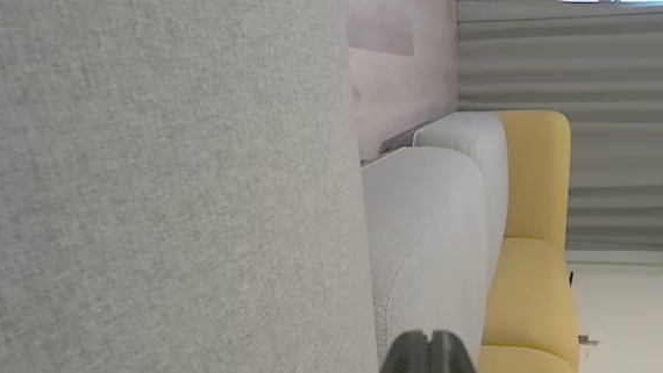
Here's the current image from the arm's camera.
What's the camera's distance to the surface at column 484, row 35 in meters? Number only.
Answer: 3.46
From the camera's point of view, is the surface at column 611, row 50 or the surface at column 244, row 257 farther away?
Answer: surface at column 611, row 50
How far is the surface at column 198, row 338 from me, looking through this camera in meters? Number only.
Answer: 0.20
